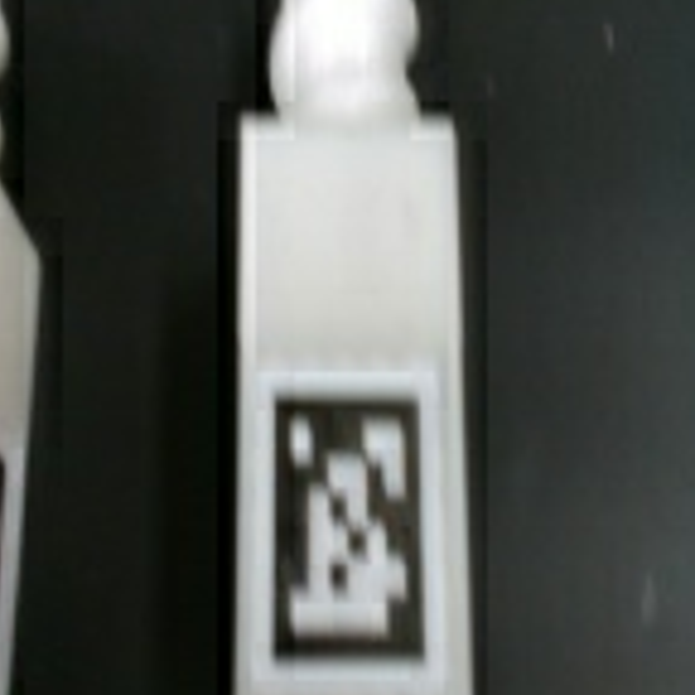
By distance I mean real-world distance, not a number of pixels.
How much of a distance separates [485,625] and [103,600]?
63 mm

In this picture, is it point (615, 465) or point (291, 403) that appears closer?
point (291, 403)

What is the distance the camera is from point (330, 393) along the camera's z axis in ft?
0.33

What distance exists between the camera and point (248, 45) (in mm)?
142

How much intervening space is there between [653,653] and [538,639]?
0.02 meters

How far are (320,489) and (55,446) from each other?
5.5 cm

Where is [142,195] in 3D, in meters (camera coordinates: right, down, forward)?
(-0.037, -0.015, 0.136)

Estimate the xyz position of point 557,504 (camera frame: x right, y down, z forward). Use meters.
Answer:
(0.036, 0.015, 0.129)

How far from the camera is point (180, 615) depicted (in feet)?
0.41

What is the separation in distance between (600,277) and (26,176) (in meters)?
0.10

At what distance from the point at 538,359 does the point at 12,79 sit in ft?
0.32

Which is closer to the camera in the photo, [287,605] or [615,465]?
[287,605]

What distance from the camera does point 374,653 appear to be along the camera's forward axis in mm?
93

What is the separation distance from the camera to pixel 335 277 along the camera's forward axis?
102 millimetres

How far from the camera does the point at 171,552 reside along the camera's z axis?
0.12 meters

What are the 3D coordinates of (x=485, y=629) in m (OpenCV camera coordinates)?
(0.023, 0.026, 0.125)

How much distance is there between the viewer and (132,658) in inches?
4.81

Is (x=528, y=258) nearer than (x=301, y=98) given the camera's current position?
No

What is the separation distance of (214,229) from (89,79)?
2.8 cm

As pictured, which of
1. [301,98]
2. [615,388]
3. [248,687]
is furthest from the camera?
[615,388]

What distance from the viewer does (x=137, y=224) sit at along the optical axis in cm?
13.5

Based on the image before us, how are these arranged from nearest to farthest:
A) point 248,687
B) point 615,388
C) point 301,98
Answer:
point 248,687, point 301,98, point 615,388

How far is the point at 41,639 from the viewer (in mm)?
122
